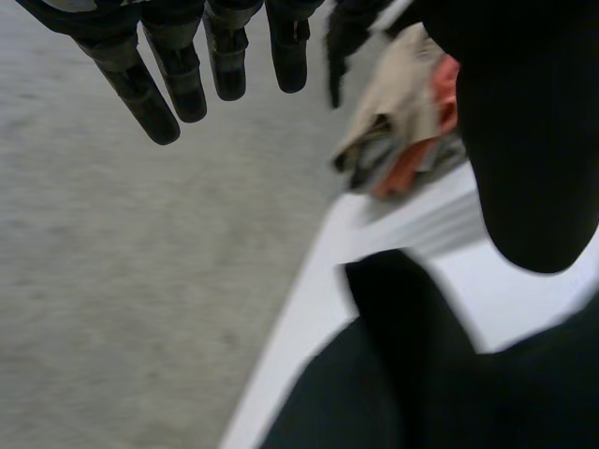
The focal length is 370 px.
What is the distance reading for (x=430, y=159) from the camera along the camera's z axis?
535 mm

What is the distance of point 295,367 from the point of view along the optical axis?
532 mm

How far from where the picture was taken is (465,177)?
18.81 inches

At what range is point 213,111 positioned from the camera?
840mm

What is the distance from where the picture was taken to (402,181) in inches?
21.79

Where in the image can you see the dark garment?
(468, 394)
